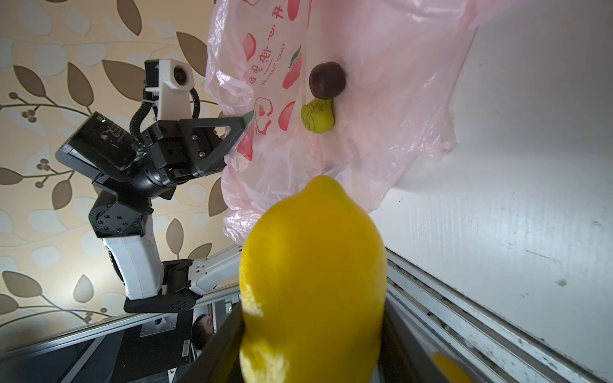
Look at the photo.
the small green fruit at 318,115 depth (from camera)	16.1 inches
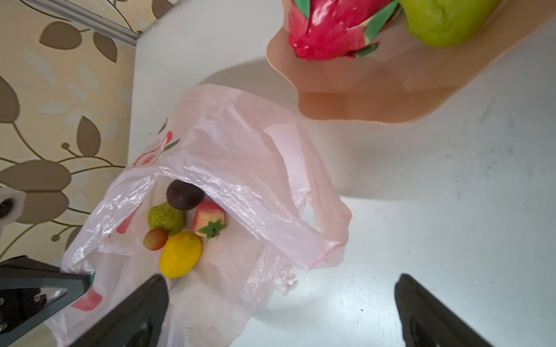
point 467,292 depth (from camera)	8.1 inches
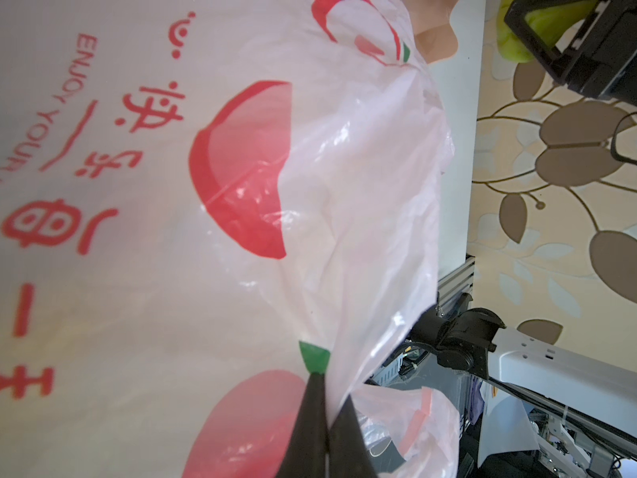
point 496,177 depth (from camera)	25.3 inches
